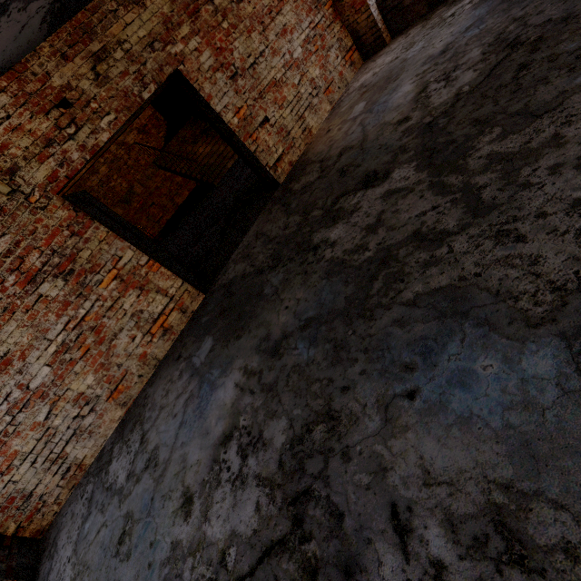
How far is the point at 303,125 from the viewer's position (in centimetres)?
545

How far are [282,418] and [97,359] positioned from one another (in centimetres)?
297

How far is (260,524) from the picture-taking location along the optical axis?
179cm

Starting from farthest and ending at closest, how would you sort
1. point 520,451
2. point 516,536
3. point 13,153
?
point 13,153 > point 520,451 > point 516,536

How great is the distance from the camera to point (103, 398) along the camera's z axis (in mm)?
3879

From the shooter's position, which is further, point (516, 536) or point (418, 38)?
point (418, 38)

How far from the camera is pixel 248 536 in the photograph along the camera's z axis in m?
1.79

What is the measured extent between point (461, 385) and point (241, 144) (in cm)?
476

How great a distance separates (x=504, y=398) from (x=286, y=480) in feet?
4.35

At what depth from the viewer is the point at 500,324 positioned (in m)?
1.53

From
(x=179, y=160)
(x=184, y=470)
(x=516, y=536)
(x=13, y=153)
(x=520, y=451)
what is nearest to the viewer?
(x=516, y=536)

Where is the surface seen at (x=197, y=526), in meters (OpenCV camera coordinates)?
(-0.67, 1.70, 2.10)

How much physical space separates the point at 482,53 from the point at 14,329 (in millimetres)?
6088

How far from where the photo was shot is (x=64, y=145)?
11.3 ft

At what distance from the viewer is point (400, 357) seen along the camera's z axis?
5.90 ft

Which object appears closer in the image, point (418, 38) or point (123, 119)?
point (123, 119)

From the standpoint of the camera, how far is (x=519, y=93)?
8.02ft

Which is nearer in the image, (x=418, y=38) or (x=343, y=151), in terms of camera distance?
(x=343, y=151)

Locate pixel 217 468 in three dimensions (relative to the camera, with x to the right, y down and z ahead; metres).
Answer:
(-0.58, 1.40, 2.29)

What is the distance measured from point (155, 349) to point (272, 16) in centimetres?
574

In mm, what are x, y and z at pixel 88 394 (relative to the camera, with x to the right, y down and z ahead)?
(-2624, 1350, 3773)

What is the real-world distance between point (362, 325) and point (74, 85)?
4.29m

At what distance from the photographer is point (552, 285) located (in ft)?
4.83
